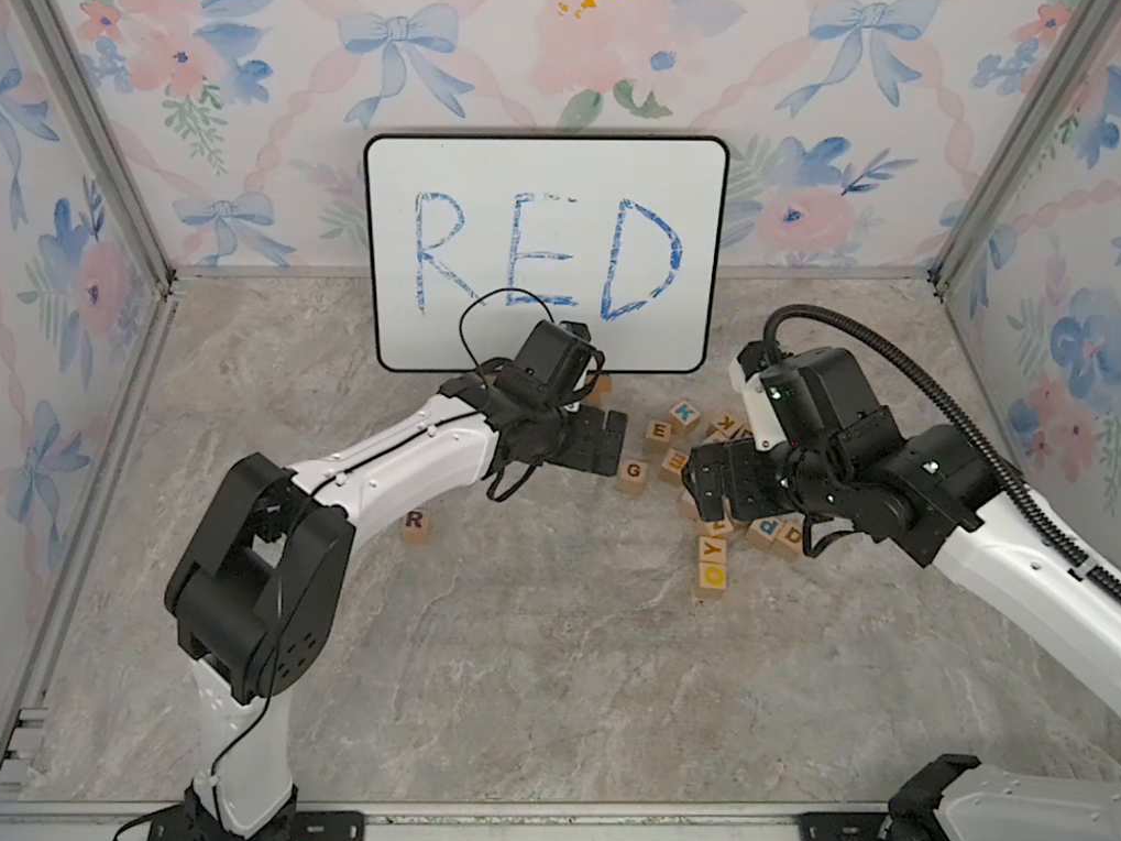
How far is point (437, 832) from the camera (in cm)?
77.9
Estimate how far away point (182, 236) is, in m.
1.219
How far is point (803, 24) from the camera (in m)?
0.973
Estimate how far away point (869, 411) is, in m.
0.580
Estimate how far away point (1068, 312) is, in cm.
101.0
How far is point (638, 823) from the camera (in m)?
0.788
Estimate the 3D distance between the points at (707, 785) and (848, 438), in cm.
42.9
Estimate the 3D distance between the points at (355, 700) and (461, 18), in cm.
77.1
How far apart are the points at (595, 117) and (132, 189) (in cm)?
64.5
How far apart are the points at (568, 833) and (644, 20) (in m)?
0.878
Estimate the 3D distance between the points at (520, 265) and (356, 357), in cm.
28.7
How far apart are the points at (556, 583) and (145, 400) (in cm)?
60.9
